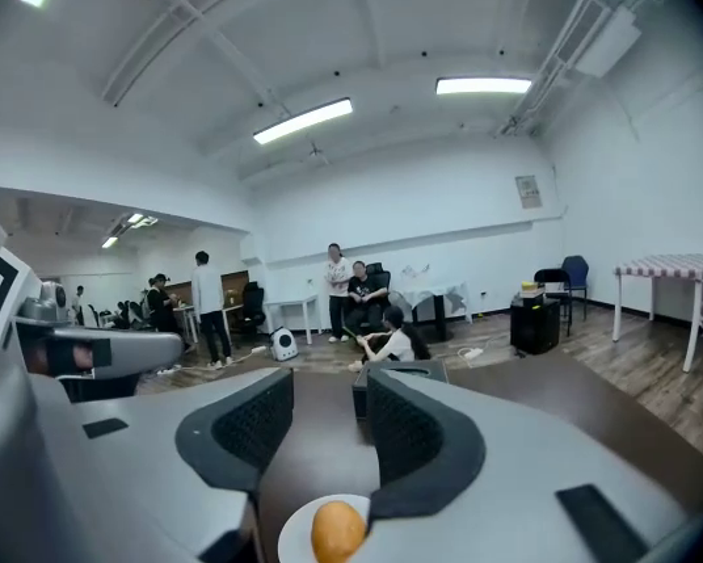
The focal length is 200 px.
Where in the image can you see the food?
(337,534)

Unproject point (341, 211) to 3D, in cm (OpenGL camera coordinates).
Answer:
(-17.0, 129.5, -357.8)

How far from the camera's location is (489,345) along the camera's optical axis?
2270mm

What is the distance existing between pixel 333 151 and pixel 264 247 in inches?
94.47

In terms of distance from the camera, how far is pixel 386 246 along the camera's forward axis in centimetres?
353.9

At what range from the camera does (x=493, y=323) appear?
2.907 meters

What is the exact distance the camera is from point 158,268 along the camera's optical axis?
4.839 m

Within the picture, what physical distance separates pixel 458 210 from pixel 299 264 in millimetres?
3106

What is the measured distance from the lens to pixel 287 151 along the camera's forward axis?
3212 mm

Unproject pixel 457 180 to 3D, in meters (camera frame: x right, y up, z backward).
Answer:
(1.886, 1.738, -3.100)

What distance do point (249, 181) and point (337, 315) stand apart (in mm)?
3293

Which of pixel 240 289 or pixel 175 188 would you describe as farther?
pixel 240 289

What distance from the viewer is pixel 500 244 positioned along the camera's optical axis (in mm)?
3113

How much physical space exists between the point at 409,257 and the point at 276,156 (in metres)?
3.160

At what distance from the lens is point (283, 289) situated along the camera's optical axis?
3988 mm

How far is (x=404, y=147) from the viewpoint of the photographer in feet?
10.501

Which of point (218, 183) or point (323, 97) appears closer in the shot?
point (323, 97)

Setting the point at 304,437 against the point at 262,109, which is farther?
the point at 262,109
